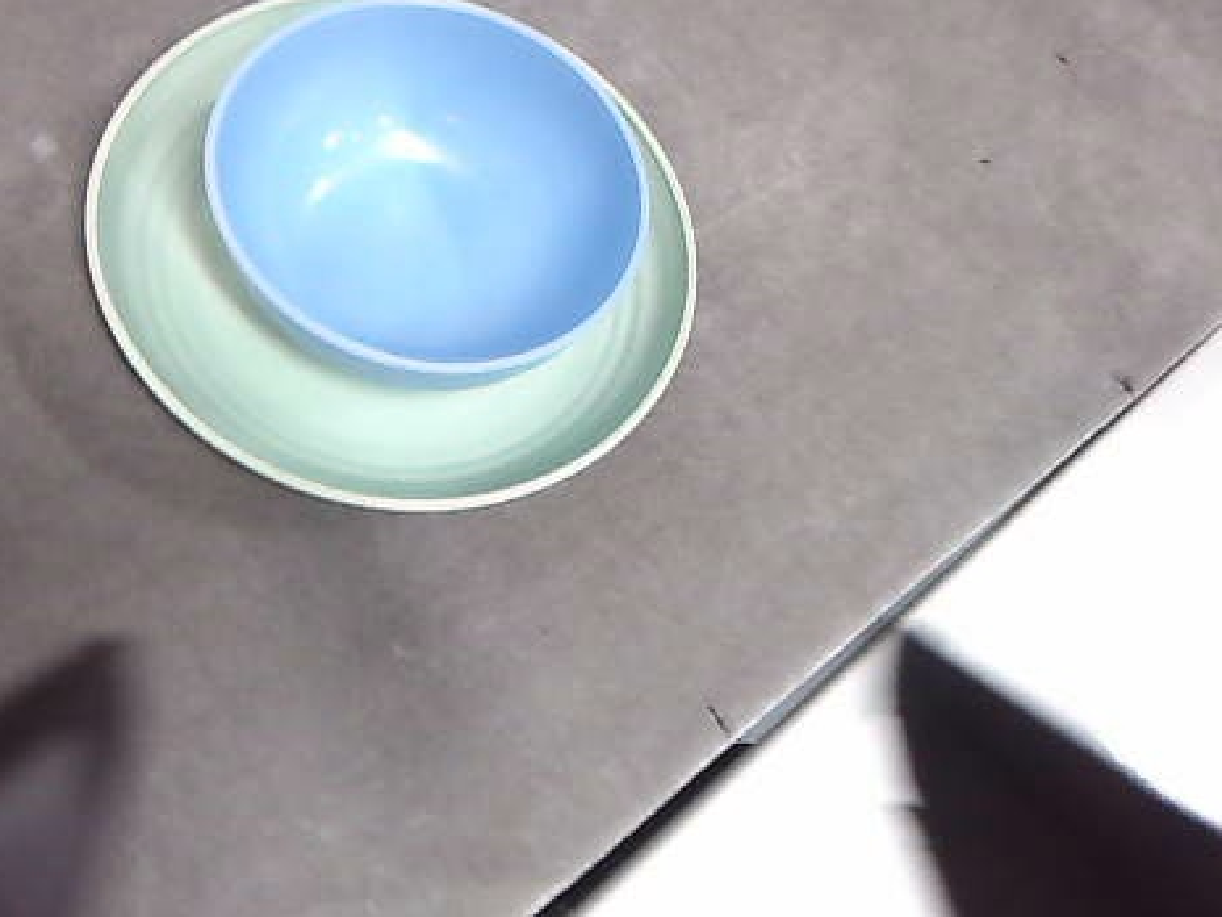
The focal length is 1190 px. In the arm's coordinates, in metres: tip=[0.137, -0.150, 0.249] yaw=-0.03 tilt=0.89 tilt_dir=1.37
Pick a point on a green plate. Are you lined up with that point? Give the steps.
Green plate: pixel (240, 400)
Spot straight below the gripper: (343, 901)
Error right in the image ≈ -0.042 m
Error up in the image ≈ 0.142 m
Image right, in the arm's axes = (cos(yaw), sin(yaw)) = (cos(-0.03), sin(-0.03)) = (1.000, -0.030)
Image up, in the arm's axes = (-sin(yaw), cos(yaw)) = (0.030, 1.000)
Move = error right × image right + error up × image up = -0.042 × (1.000, -0.030) + 0.142 × (0.030, 1.000) = (-0.038, 0.143) m
Goal = tip + move = (0.137, -0.150) + (-0.038, 0.143) = (0.099, -0.007) m
Distance to move = √((-0.038)² + 0.143²) = 0.148 m
Lined up (within 0.02 m)? 0.148 ≥ 0.02, so no
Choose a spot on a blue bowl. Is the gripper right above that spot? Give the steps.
Blue bowl: pixel (424, 185)
Spot straight below the gripper: (343, 901)
Error right in the image ≈ 0.013 m
Error up in the image ≈ 0.231 m
Image right, in the arm's axes = (cos(yaw), sin(yaw)) = (cos(-0.03), sin(-0.03)) = (1.000, -0.030)
Image up, in the arm's axes = (-sin(yaw), cos(yaw)) = (0.030, 1.000)
Move = error right × image right + error up × image up = 0.013 × (1.000, -0.030) + 0.231 × (0.030, 1.000) = (0.020, 0.231) m
Goal = tip + move = (0.137, -0.150) + (0.020, 0.231) = (0.157, 0.081) m
Distance to move = √(0.020² + 0.231²) = 0.232 m
Lined up (within 0.02 m)? 0.232 ≥ 0.02, so no
